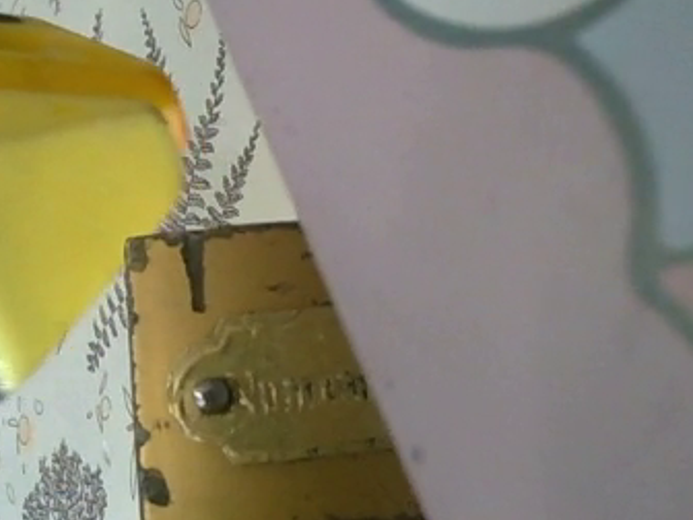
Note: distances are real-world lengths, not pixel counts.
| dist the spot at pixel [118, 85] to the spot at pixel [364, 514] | 8.6 centimetres |
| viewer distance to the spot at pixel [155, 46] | 20.6 centimetres |
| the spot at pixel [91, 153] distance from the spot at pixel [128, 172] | 0.7 centimetres |
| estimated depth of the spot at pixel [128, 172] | 11.1 centimetres |
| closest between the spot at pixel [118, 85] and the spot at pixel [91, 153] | the spot at pixel [91, 153] |
